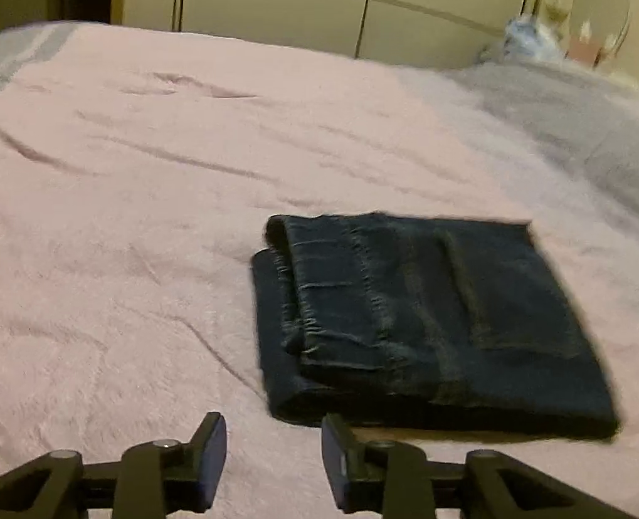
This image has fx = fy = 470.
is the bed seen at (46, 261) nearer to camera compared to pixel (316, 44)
yes
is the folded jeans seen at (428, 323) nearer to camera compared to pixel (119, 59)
yes
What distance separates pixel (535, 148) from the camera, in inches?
35.5 inches
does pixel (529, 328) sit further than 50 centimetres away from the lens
no
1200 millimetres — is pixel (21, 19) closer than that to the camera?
no
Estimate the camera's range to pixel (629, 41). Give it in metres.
1.415 metres
